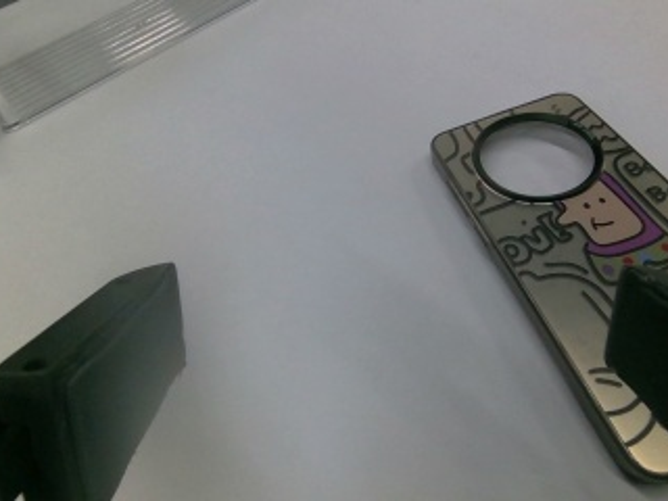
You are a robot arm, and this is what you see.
- Please report the distance between the lens and the printed plate at (x=579, y=259). Use a full sentence.
- Relative to the camera, the printed plate at (x=579, y=259) sits at a depth of 6.7 inches.
- What distance separates the surface at (x=222, y=462) from the camera? Use a full sentence.
- The surface at (x=222, y=462) lies at roughly 6.5 inches from the camera.
- Guess how far the surface at (x=383, y=109) is from the lens. Use a full sentence.
- The surface at (x=383, y=109) lies at roughly 10.2 inches from the camera.
- dist the surface at (x=383, y=109) to the printed plate at (x=579, y=259)? Use a full sentence.
- The distance of the surface at (x=383, y=109) from the printed plate at (x=579, y=259) is about 5.5 inches.
- Pick the nearer of the surface at (x=560, y=211) and the surface at (x=562, y=424). Use a full sentence.
- Checking the surface at (x=560, y=211) against the surface at (x=562, y=424), the one with less depth is the surface at (x=562, y=424).
